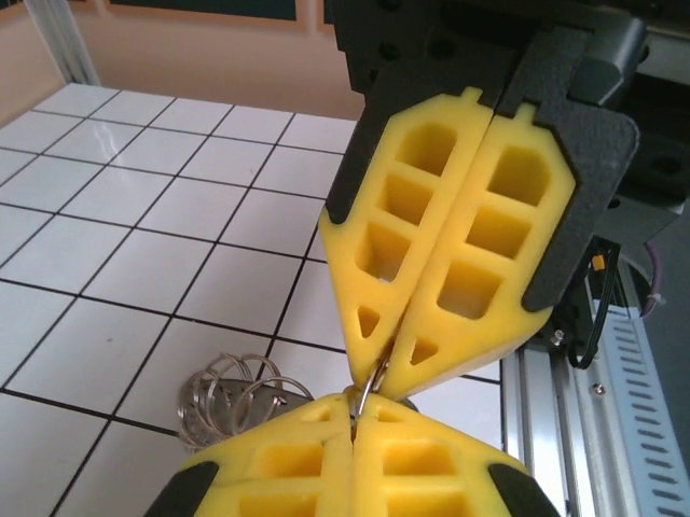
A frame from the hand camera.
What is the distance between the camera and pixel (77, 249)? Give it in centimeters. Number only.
45.2
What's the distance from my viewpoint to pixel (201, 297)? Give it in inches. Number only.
16.2
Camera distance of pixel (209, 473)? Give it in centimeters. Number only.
6.2
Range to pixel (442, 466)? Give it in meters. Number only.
0.069
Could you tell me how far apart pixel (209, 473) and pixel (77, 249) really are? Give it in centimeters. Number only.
47.4
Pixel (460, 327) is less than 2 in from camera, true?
no
